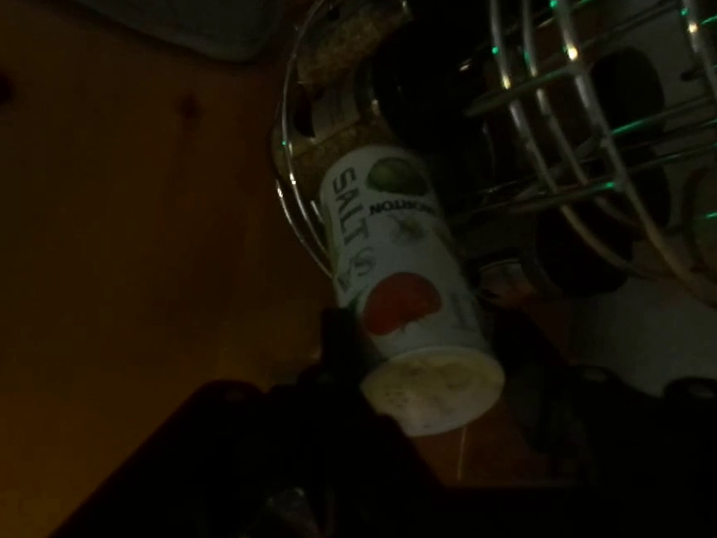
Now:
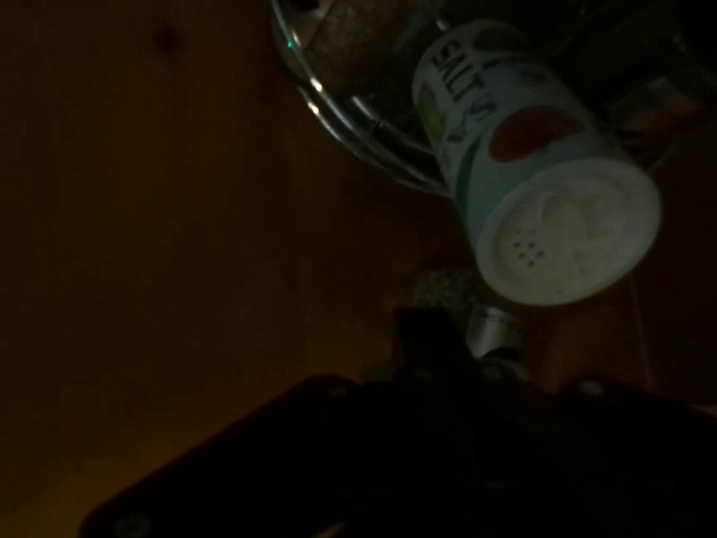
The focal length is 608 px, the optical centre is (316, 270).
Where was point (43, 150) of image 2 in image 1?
[68, 154]
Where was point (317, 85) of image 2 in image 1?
[292, 181]
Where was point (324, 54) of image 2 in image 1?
[305, 166]
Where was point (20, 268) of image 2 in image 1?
[16, 236]
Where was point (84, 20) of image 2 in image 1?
[134, 71]
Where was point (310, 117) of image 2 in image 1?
[274, 202]
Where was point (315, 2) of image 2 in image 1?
[313, 132]
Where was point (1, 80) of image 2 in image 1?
[56, 91]
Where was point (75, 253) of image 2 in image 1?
[63, 239]
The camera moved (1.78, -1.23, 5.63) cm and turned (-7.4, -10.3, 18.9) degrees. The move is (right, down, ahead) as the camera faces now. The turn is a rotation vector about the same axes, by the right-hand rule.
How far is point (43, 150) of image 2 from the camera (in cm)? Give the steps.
In image 1: (68, 154)
Lens distortion: small
With the camera's turn undone = (68, 154) rotated by (7.4, 10.3, -18.9) degrees = (147, 148)
Shift in x = 147 - 43 = 104 px
Pixels from centre = 147 - 316 = -169 px
Depth = (focal length * move right - pixels from centre * move ahead) / shift = (608 * 1.78 - (-169) * 5.63) / 104 = (1082.24 - (-951.47)) / 104 = 2033.71 / 104 = 19.6 cm
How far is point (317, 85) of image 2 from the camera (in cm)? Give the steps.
In image 1: (292, 181)
Lens distortion: small
With the camera's turn undone = (292, 181) rotated by (7.4, 10.3, -18.9) degrees = (359, 94)
Shift in x = 359 - 317 = 42 px
Pixels from centre = 359 - 316 = 43 px
Depth = (focal length * move right - pixels from centre * move ahead) / shift = (608 * 1.78 - 43 * 5.63) / 42 = (1082.24 - 242.09) / 42 = 840.15 / 42 = 20.0 cm
